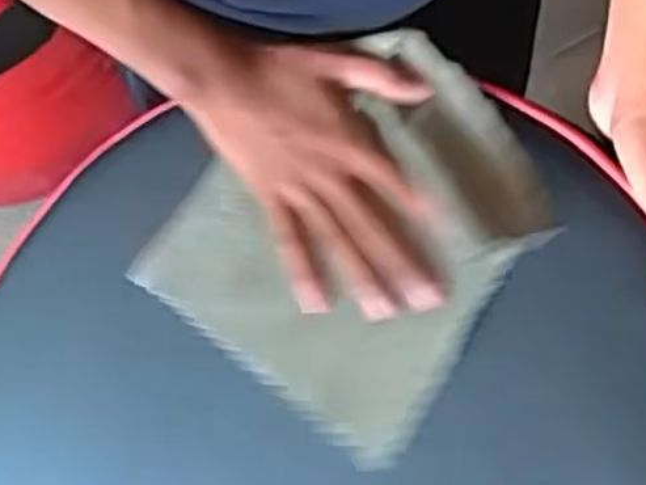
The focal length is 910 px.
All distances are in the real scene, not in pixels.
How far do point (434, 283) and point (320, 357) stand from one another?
85 mm

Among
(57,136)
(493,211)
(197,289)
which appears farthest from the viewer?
(57,136)

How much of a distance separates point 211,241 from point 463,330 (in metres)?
0.172

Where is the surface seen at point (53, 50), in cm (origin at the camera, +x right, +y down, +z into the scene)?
(-30.8, -21.9, 103.4)

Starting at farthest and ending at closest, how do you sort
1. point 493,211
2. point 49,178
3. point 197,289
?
point 49,178 → point 197,289 → point 493,211

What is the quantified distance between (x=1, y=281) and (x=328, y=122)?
0.280m

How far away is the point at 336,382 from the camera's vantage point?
0.549m

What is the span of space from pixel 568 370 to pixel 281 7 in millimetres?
266

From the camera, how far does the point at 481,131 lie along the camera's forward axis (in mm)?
528

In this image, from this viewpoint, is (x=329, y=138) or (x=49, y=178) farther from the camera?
(x=49, y=178)

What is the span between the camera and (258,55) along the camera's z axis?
547 millimetres

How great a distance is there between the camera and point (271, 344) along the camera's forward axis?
0.565 meters

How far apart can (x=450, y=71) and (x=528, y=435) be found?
217mm

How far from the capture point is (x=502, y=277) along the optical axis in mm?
515

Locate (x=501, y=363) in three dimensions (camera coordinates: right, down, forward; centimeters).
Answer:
(10.6, 7.2, 54.0)

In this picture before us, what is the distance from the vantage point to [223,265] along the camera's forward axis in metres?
0.579

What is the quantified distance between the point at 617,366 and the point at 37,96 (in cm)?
81.5

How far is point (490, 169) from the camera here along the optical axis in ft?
1.719

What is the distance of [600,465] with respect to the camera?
0.506m

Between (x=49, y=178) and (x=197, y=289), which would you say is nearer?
(x=197, y=289)

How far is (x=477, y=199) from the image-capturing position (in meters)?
0.524

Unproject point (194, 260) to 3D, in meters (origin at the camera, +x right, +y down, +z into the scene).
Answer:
(-0.083, 0.011, 0.586)

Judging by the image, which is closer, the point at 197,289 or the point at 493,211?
the point at 493,211
